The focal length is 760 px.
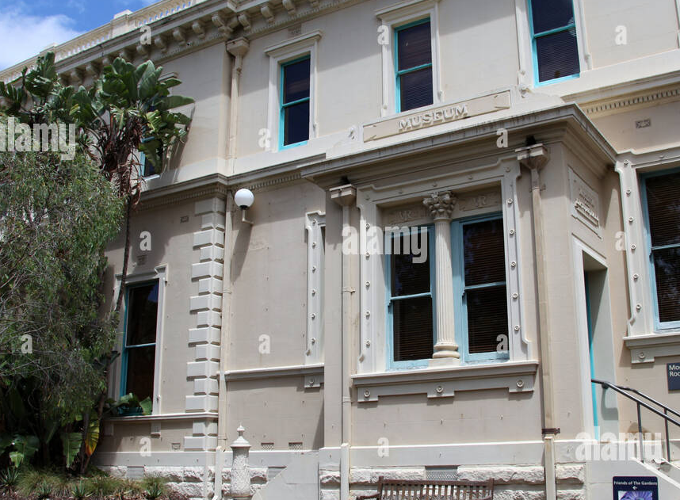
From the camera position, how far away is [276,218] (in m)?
17.3

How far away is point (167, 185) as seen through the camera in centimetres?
1864

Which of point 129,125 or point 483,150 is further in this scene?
point 129,125

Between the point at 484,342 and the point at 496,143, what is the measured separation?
127 inches

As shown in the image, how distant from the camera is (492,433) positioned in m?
11.4

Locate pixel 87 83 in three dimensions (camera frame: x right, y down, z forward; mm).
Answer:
(-6805, -4489, 21247)

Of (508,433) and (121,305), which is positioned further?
(121,305)

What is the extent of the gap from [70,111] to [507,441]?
40.7 feet

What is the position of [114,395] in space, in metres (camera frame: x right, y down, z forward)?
(-5.28, 3.44, 18.13)

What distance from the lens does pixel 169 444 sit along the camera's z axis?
1693 cm

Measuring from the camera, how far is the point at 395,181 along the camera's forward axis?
13.3 m

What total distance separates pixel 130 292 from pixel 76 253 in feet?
15.6

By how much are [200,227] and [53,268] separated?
622 centimetres

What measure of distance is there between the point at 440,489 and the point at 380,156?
18.5 ft

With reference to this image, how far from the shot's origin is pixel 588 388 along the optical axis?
36.4 ft

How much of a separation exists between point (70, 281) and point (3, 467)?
4.42 m

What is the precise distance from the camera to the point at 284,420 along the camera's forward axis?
51.9ft

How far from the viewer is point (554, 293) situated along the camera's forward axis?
1134 centimetres

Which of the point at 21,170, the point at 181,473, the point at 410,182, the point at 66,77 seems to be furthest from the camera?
the point at 66,77

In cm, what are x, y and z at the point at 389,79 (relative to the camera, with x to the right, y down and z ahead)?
(109, -370, 1670)

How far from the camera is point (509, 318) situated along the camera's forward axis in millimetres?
11600

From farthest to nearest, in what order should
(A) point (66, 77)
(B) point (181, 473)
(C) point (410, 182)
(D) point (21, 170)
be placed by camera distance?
(A) point (66, 77)
(B) point (181, 473)
(C) point (410, 182)
(D) point (21, 170)
